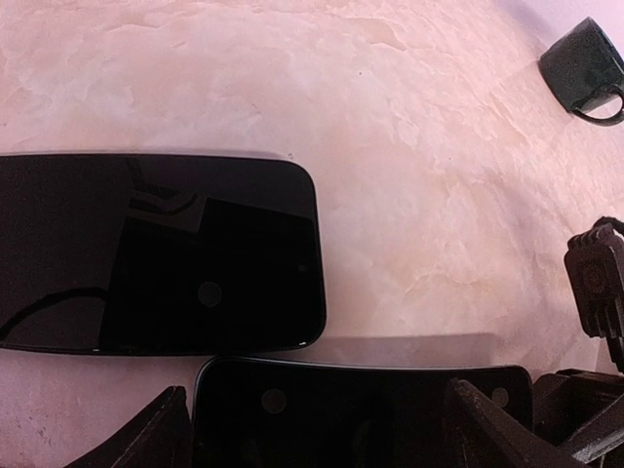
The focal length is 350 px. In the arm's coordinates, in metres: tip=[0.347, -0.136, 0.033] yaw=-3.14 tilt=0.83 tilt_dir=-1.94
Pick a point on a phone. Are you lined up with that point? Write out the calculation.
Phone: pixel (360, 409)
Spot straight below the gripper: (302, 397)
Offset right in the image ≈ 0.021 m
Offset up in the image ≈ -0.007 m
Image right, in the arm's axes = (cos(yaw), sin(yaw)) = (cos(-3.14), sin(-3.14)) = (-1.000, -0.002)
Image up, in the arm's axes = (-sin(yaw), cos(yaw)) = (0.002, -1.000)
Move = offset right × image right + offset up × image up = 0.021 × (-1.000, -0.002) + (-0.007) × (0.002, -1.000) = (-0.021, 0.007) m
New position = tip + move = (0.347, -0.136) + (-0.021, 0.007) = (0.326, -0.129) m
Length of the move = √((-0.021)² + 0.007²) = 0.022 m
Lined up (within 0.02 m)? 0.022 ≥ 0.02, so no
